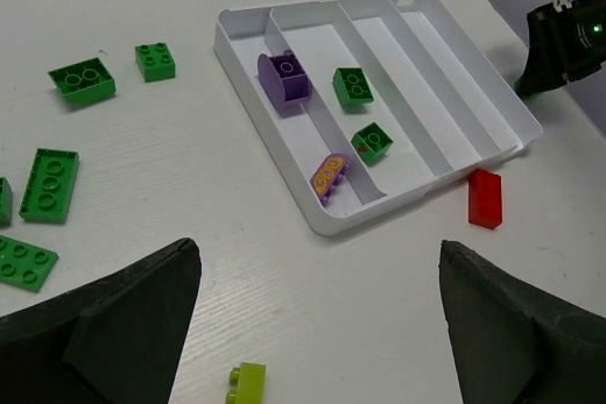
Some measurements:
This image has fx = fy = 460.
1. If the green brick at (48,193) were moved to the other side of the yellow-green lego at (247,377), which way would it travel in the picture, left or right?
Right.
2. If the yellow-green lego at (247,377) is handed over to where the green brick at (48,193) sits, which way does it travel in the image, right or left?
Left.
